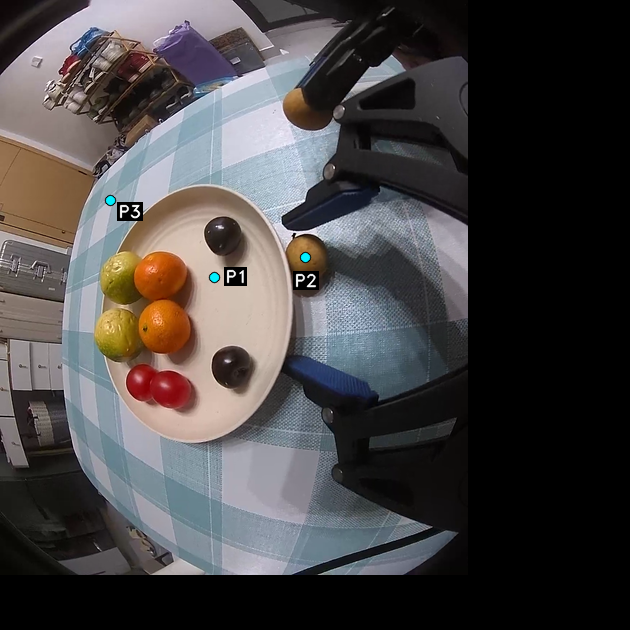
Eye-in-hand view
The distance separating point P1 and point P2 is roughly 75 mm.
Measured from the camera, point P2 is 107 mm away.
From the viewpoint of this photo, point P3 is 325 mm away.
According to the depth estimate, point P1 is 163 mm from the camera.
